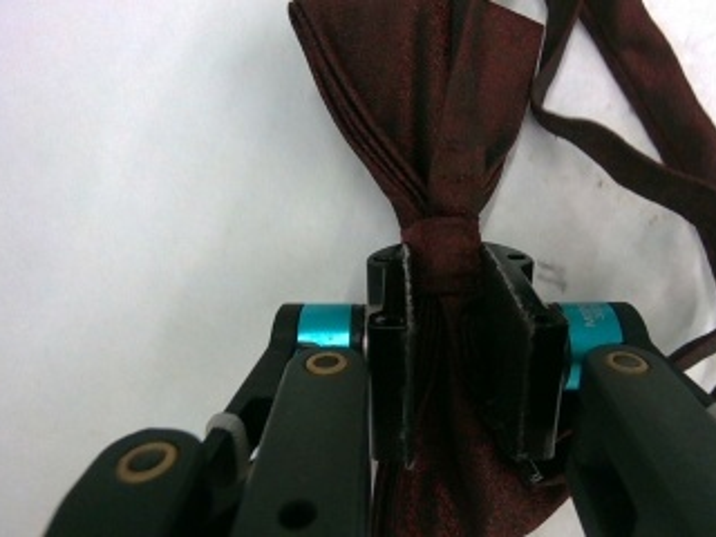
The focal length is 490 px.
1. How far off is the point at column 674, row 325 from whoever took this picture?
a) 5.7 centimetres
b) 9.7 centimetres
c) 16.4 centimetres
b
2. Has the point at column 151, row 155 got more than 5 centimetres of space between it and the camera?
a) No
b) Yes
b
3. Estimate how far from the lens the point at column 289, row 260 is.
a) 11.6 centimetres
b) 5.5 centimetres
a
4. Give me the range from the camera to the point at column 600, row 323.
a) 3.7 centimetres
b) 1.8 centimetres
c) 7.8 centimetres
c
5. What's the distance from my viewpoint to the point at column 701, row 90?
a) 17.4 centimetres
b) 8.0 centimetres
c) 25.6 centimetres
d) 11.8 centimetres
d
6. What's the camera's distance to the point at column 457, row 256?
a) 9.2 centimetres
b) 4.4 centimetres
a
7. distance camera the point at column 119, row 401
a) 11.3 centimetres
b) 18.2 centimetres
a
